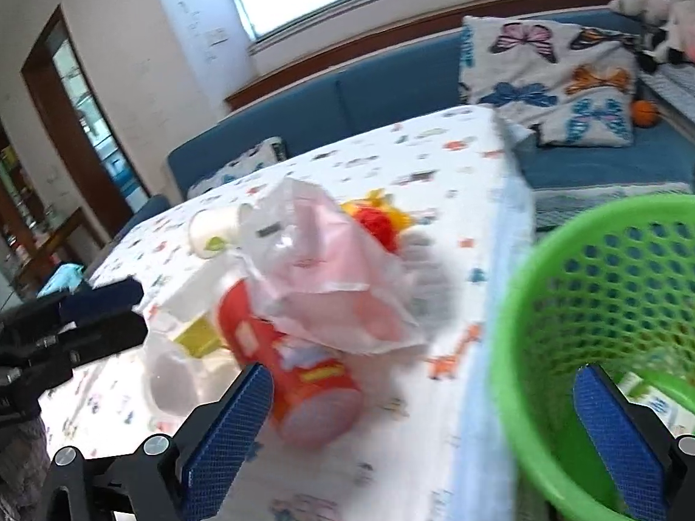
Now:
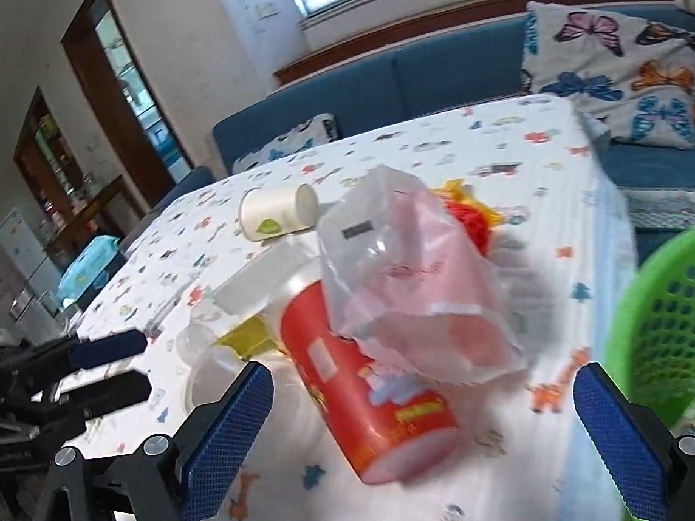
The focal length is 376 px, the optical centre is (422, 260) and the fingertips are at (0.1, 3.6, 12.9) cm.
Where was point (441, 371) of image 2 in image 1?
[342, 343]
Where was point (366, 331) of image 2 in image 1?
[277, 311]
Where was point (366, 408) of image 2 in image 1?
[279, 374]
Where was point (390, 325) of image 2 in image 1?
[296, 304]
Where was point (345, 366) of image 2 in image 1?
[265, 343]
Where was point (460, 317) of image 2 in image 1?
[354, 296]
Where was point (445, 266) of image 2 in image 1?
[340, 255]
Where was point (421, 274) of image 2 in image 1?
[321, 263]
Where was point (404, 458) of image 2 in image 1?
[313, 416]
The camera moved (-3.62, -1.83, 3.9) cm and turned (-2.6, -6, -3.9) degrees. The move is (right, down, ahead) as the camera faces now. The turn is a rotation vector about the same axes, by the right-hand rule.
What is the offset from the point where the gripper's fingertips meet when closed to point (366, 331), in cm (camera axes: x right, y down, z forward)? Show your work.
In image 1: (277, 311)
Lens distortion: too large to triangulate
Estimated depth ≈ 16.1 cm
Right of the camera = (x - centre x) * depth / focal length = (366 - 422) * 16.1 / 376 = -2.4 cm
Down from the camera = (y - centre y) * depth / focal length = (331 - 260) * 16.1 / 376 = 3.0 cm
Offset = (right, down, depth) - fingertips = (-2.4, 3.0, 16.1) - (0.1, 3.6, 12.9) = (-2.5, -0.6, 3.2) cm
Between the fingers? no
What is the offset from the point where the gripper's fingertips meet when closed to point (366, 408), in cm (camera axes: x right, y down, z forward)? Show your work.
In image 1: (279, 374)
Lens distortion: significant, but it mostly cancels in the depth
Corrected for the turn = (279, 374) rotated by (2.6, 6, 3.9) degrees = (317, 344)
Disparity in y = 344 - 408 = -64 px
Pixels from centre = 344 - 260 = 84 px
Depth = (focal length * move down - pixels from centre * move ahead) / disparity = (376 * (-1.83) - 84 * 3.9) / (-64) = (-688.08 - 327.6) / (-64) = -1015.68 / (-64) = 15.9 cm
Right of the camera ≈ -2.6 cm
Down from the camera ≈ 6.7 cm
Offset = (right, down, depth) - fingertips = (-2.6, 6.7, 15.9) - (0.1, 3.6, 12.9) = (-2.7, 3.1, 3.0) cm
Between the fingers? no
